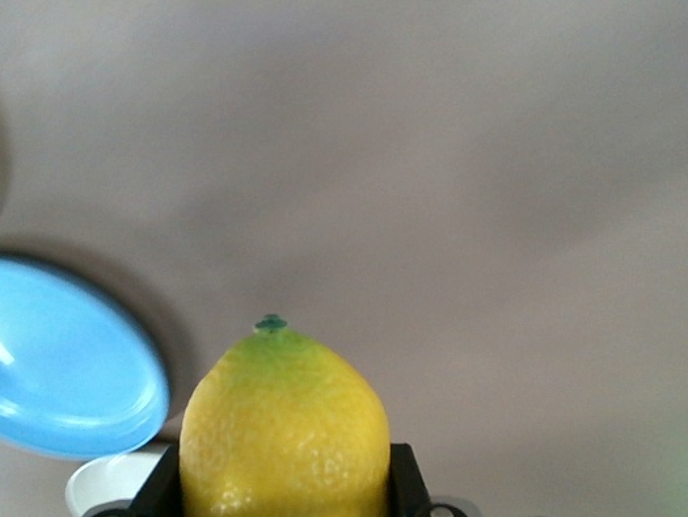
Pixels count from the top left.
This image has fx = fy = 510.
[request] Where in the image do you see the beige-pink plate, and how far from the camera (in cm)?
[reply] I don't see any beige-pink plate in this image.
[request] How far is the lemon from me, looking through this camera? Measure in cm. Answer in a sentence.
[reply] That's 12.2 centimetres.
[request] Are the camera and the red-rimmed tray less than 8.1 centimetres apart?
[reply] I don't see a red-rimmed tray.
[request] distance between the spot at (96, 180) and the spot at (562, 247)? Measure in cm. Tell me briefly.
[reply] Straight line: 28.0 centimetres.
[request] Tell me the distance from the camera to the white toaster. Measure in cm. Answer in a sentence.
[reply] There isn't a white toaster in this view.
